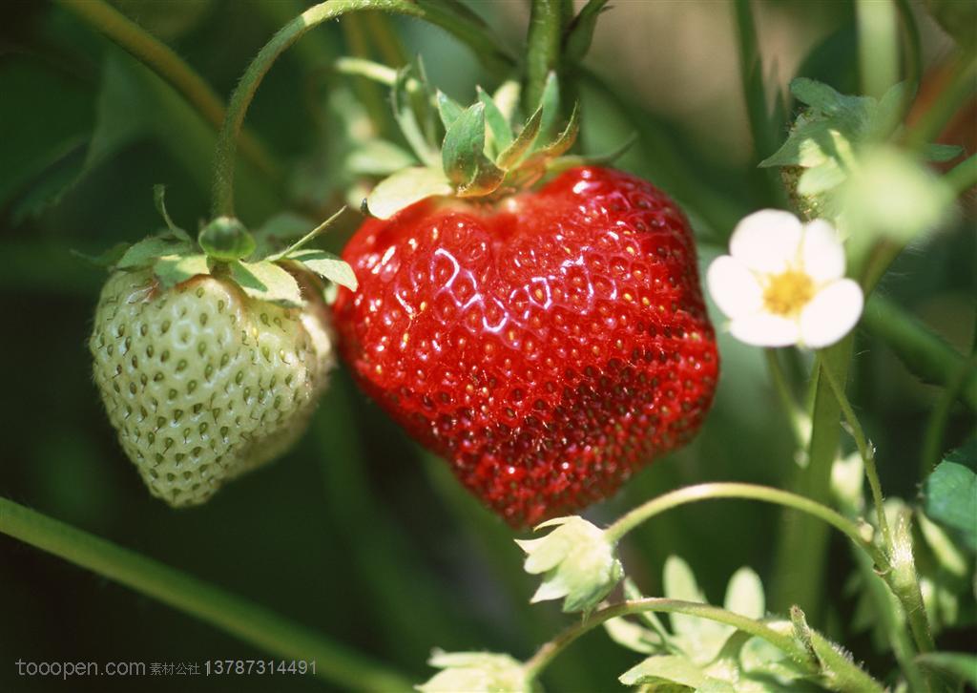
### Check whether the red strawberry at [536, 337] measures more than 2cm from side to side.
Yes

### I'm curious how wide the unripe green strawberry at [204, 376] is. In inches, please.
1.0

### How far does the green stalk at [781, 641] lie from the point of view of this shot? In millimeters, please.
173

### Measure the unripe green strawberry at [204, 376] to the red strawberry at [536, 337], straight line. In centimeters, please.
3.5

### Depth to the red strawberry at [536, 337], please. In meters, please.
0.187

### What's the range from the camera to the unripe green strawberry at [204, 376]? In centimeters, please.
18.7

